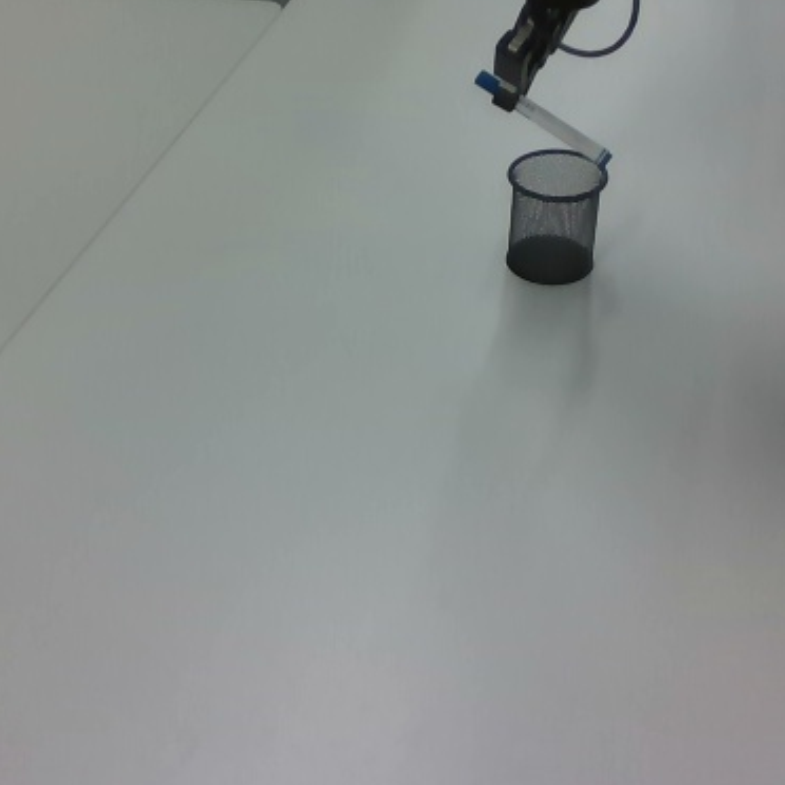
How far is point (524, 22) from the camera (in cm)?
108.9
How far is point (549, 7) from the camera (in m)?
1.07
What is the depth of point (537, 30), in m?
1.08
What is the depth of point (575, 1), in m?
1.06
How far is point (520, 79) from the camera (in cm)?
111.7
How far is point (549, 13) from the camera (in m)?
1.08
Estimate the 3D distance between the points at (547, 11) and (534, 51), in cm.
6.0
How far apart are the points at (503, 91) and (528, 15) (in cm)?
9.2
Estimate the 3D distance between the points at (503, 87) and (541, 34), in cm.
7.7
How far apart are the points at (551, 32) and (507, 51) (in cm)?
4.8
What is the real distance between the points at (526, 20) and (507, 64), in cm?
4.0
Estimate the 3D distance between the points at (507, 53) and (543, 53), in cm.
4.7
